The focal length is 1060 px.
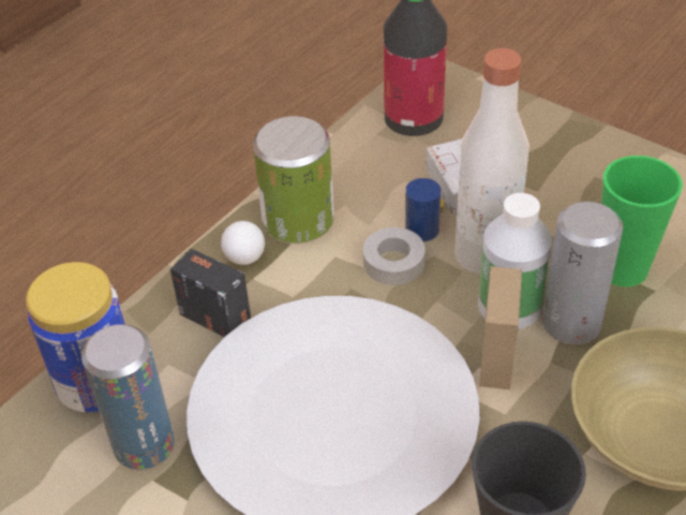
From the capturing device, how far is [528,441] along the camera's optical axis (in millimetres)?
821

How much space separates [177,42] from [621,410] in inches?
77.28

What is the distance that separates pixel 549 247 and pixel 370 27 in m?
1.817

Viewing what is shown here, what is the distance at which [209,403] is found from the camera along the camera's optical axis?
917 millimetres

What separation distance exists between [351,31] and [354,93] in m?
0.253

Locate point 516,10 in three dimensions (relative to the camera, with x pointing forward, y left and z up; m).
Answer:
(2.676, -0.435, 0.621)

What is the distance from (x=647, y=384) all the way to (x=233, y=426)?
359 millimetres

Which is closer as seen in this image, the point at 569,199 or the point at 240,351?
the point at 240,351

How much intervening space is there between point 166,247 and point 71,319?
1302 millimetres

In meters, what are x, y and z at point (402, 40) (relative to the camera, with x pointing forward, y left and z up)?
(1.092, -0.061, 0.223)

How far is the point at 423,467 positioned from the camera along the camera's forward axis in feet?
2.849

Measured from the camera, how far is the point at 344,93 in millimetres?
2465

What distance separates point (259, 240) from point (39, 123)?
61.47 inches

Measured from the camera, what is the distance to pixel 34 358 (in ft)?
6.385

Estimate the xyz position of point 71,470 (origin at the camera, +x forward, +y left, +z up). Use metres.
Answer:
(0.889, 0.230, -0.180)

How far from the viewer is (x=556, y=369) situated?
3.107 ft

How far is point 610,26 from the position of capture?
8.568 feet

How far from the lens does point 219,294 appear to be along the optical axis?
938 millimetres

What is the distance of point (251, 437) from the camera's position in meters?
0.902
